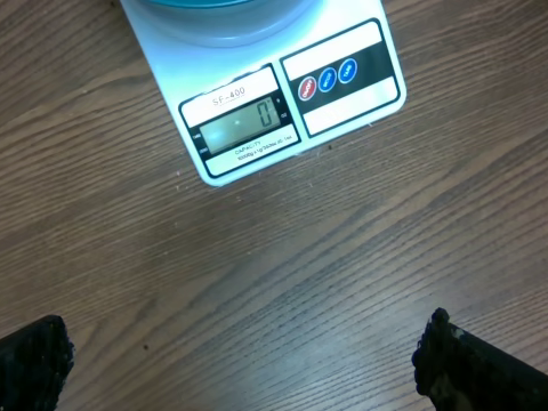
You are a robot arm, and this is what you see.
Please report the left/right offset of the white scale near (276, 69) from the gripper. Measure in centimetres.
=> Roughly 1.7 centimetres right.
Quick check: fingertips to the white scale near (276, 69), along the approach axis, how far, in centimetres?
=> About 18.5 centimetres, forward only.
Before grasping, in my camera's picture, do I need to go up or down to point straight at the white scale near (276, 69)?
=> Should be up.
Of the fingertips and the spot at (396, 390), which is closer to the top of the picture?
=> The fingertips are nearer the top of the picture than the spot at (396, 390).
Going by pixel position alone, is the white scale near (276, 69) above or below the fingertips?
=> In the photo, the white scale near (276, 69) is above the fingertips.
